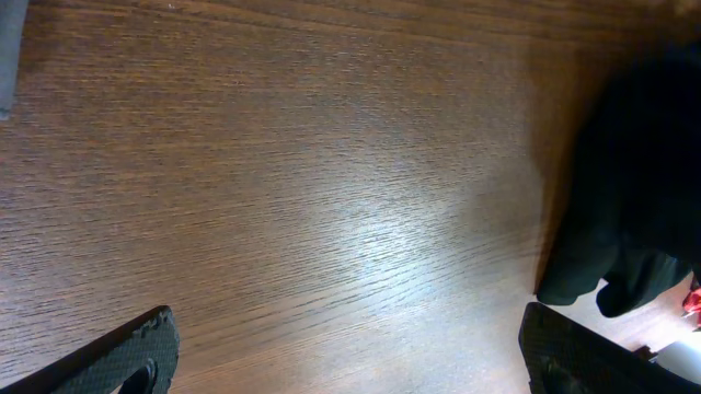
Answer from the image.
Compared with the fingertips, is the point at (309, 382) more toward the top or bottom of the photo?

The point at (309, 382) is nearer the bottom of the photo than the fingertips.

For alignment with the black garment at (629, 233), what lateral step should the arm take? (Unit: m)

0.206 m to the right, roughly.

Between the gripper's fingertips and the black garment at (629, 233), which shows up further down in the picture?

In the picture, the gripper's fingertips appear further down.

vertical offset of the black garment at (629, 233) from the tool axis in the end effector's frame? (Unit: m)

It's 0.066 m down in the gripper's frame.

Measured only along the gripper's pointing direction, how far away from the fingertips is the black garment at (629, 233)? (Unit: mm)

That'd be 152 mm.

